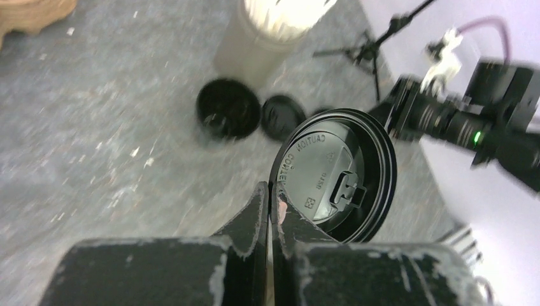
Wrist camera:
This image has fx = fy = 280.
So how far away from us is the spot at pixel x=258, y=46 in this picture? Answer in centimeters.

38.2

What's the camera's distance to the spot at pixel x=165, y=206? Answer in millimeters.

398

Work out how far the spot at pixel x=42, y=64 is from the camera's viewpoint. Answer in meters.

0.378

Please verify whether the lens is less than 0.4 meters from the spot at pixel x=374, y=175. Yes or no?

yes

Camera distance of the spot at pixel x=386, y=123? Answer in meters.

0.444

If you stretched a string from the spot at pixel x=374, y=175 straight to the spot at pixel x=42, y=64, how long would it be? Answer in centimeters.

45.6

